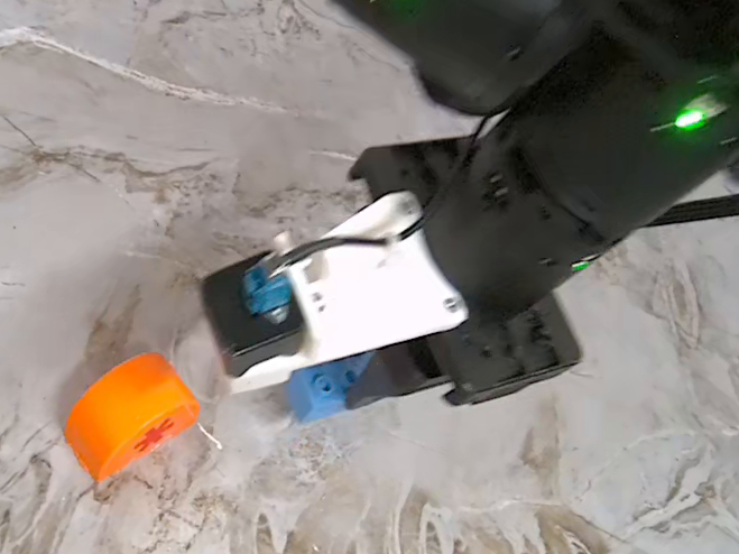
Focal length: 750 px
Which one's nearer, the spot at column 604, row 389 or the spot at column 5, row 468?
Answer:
The spot at column 5, row 468, by the look of it.
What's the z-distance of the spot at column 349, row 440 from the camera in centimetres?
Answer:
Looks like 42.1cm.
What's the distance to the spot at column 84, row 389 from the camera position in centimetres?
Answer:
Maybe 36.9cm.
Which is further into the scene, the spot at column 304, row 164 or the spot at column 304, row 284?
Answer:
The spot at column 304, row 164 is the farther one.
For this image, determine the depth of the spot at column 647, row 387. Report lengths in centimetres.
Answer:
Somewhere near 54.4cm.
